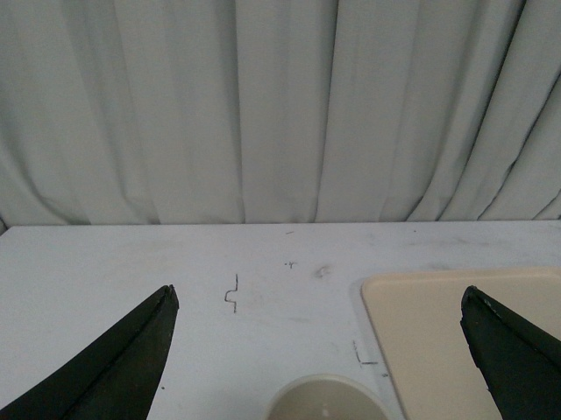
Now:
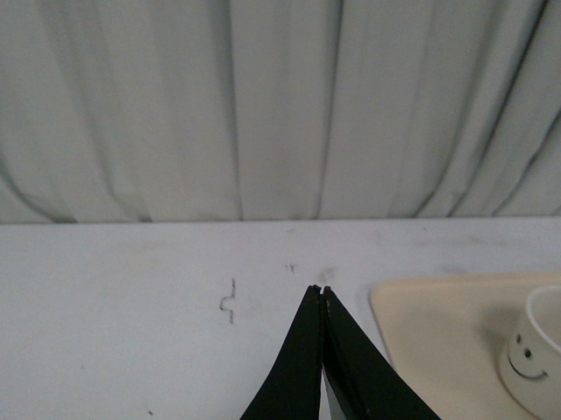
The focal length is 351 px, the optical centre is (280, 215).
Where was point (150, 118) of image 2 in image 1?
[162, 127]
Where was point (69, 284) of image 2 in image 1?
[85, 279]
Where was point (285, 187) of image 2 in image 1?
[284, 191]
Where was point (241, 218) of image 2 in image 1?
[243, 220]
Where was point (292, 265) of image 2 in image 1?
[291, 263]
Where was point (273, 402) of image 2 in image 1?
on the gripper
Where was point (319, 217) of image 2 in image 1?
[316, 220]
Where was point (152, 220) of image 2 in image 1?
[160, 222]
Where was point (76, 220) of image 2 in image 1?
[90, 222]
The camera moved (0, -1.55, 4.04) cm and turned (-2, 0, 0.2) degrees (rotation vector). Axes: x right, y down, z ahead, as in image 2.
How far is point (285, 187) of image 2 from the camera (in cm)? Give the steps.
In image 1: (284, 191)
Lens distortion: small
With the camera's turn undone = (284, 191) rotated by (2, 0, -0.2) degrees = (284, 179)
Shift in y = 179 - 187 = -8 px, too small to triangulate
Depth ≈ 49.9 cm
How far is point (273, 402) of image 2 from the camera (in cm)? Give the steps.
In image 1: it moves with the camera, so can't triangulate
Depth ≈ 6.1 cm
